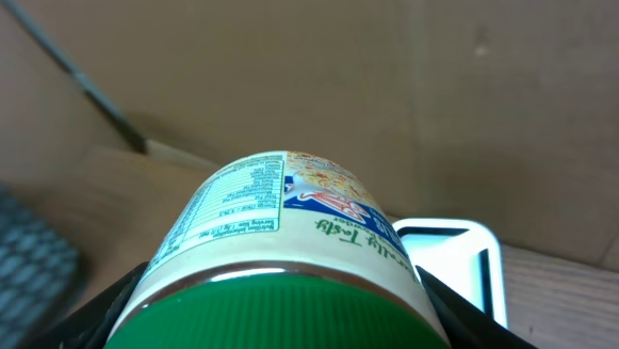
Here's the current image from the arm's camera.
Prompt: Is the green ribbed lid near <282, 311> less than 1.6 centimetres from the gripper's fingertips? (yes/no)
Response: No.

